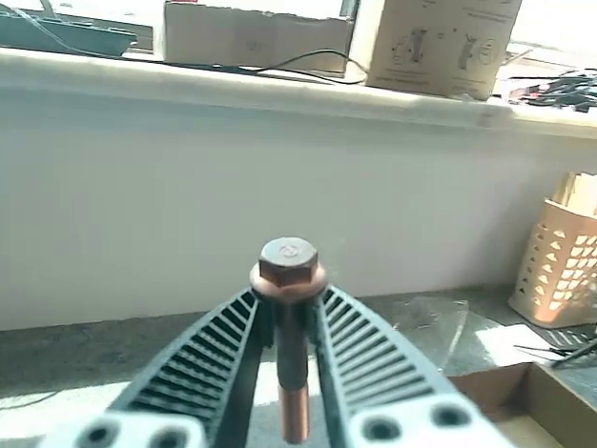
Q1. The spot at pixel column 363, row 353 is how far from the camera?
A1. 3.8 inches

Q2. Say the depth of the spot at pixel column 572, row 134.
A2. 22.2 inches

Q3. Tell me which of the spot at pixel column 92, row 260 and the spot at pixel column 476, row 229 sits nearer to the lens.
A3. The spot at pixel column 92, row 260

